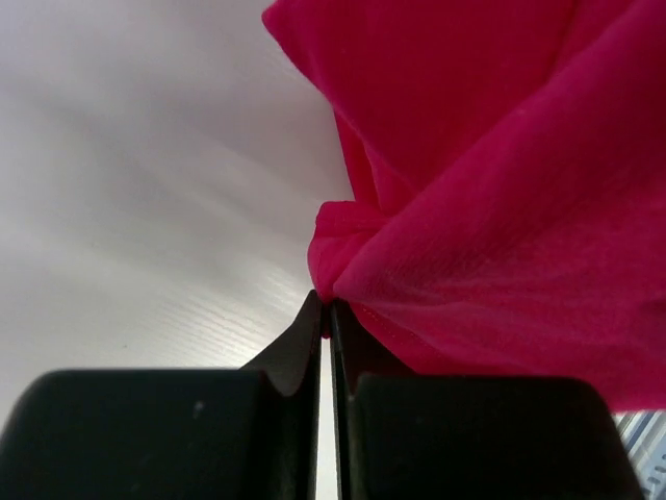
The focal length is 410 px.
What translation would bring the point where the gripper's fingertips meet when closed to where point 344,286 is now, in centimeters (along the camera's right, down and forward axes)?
(0.7, -0.6, -0.9)

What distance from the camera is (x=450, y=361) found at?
16.9 centimetres

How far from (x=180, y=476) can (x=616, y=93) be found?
15.3cm

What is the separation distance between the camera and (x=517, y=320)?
15.8cm

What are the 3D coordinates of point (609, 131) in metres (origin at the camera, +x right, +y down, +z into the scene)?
(0.087, -0.038, 0.128)

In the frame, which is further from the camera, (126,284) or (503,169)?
(126,284)

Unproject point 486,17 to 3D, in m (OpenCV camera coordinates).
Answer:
(0.062, -0.095, 0.163)

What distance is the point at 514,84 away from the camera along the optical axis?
16.6cm

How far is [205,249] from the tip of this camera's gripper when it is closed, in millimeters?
81

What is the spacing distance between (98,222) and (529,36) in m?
0.20

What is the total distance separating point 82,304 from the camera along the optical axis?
0.626 ft

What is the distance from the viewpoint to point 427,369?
0.549 feet

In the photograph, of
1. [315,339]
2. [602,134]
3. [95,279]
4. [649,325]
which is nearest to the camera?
[315,339]

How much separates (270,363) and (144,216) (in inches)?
5.32

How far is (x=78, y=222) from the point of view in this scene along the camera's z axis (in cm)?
18.2

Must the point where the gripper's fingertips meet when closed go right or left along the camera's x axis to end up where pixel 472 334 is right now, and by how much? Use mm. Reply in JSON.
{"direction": "right", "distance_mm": 58}

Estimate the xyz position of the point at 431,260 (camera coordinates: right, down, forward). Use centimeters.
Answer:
(3.2, 0.3, 13.6)

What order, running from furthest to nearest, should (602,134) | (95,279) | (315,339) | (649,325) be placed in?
(95,279) > (649,325) > (602,134) > (315,339)

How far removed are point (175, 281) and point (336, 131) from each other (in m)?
0.11

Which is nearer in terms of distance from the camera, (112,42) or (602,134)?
(602,134)

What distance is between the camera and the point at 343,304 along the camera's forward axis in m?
0.13

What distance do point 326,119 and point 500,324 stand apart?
123 millimetres

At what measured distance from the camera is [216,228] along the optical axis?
0.20 m

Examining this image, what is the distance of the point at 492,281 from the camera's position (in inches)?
5.72

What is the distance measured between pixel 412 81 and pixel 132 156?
127 millimetres

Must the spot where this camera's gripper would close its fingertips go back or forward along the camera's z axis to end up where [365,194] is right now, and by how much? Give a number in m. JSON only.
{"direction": "forward", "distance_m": 0.051}

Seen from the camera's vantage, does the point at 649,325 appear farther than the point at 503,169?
Yes
